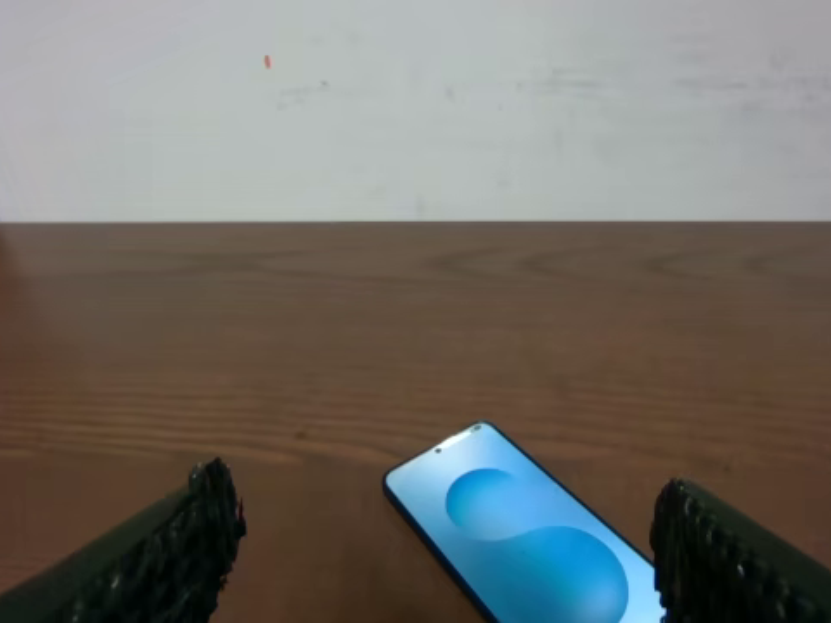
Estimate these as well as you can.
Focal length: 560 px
The phone at x=542, y=565 sits 7 in from the gripper's fingertips.
